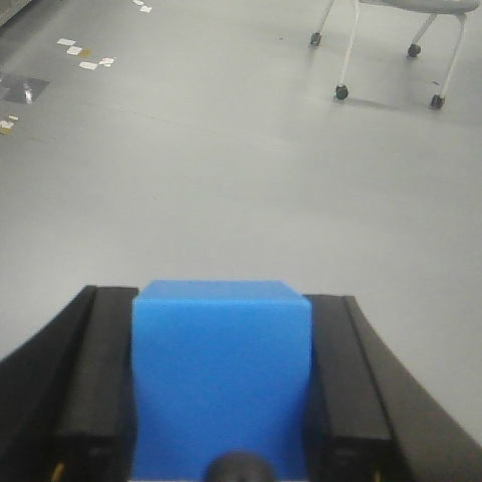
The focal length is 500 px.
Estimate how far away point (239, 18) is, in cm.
250.0
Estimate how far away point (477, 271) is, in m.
1.452
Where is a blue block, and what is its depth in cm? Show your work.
Pixel: (223, 378)
Edge pixels: (134, 381), (309, 381)
Apparent span = 309 - 134 = 175 px
Physical span ≈ 3.6 cm
Distance = focal length * physical span / apparent span = 500 * 3.6 / 175 = 10.3 cm
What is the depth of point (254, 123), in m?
1.875
